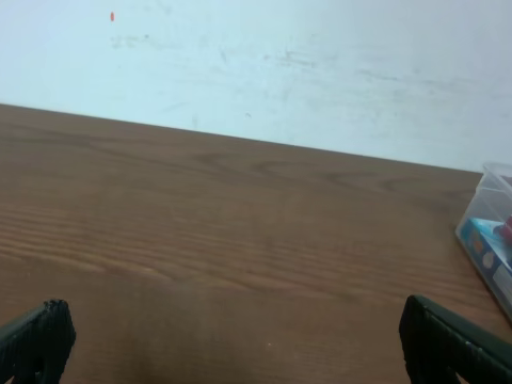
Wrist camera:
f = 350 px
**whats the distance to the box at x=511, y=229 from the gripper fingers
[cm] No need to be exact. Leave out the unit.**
39

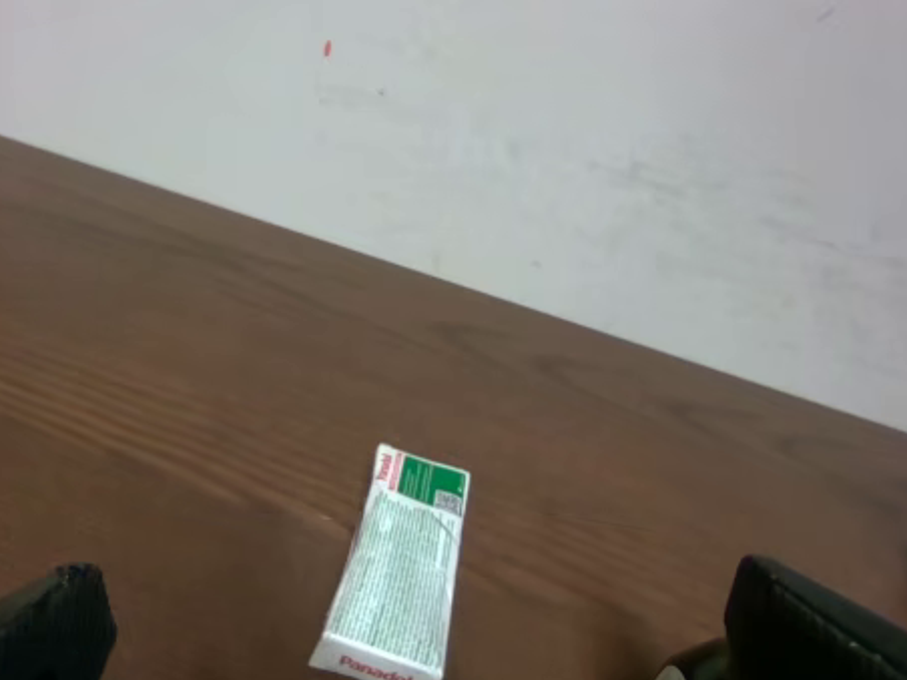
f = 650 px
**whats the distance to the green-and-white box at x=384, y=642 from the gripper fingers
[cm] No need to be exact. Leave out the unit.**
17

